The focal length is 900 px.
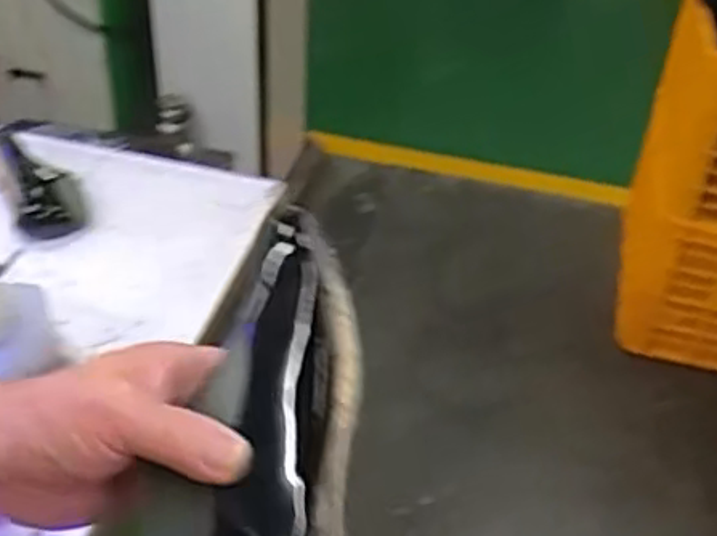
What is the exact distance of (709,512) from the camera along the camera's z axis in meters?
1.690

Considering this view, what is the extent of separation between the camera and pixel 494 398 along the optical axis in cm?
185.0

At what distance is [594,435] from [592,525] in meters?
0.199

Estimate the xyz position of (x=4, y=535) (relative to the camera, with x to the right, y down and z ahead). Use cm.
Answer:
(-28.4, 21.4, 73.2)

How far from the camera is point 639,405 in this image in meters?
1.881

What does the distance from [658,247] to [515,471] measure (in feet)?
1.913

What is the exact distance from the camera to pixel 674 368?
199.9 centimetres

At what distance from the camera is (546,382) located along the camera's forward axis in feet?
6.202

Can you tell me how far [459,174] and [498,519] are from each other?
1189mm

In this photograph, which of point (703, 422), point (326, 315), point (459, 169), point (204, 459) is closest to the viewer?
point (204, 459)

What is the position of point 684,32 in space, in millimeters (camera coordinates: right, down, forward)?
(751, -542, 2065)

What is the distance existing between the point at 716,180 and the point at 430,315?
0.648 metres

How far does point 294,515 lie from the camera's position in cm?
37.5

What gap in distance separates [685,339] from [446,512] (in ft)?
2.303

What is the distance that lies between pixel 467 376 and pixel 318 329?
1.496 meters

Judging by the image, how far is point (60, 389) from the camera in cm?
39.4

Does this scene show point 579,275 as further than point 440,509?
Yes

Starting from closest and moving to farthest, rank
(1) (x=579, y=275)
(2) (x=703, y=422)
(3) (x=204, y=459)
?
(3) (x=204, y=459) < (2) (x=703, y=422) < (1) (x=579, y=275)

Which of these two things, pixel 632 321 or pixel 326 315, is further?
pixel 632 321

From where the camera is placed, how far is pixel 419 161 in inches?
103.26

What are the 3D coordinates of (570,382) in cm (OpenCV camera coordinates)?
(44.0, 23.8, 189.9)

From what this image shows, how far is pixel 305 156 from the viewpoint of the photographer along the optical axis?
2.580 metres

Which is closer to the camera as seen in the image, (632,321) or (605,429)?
(605,429)
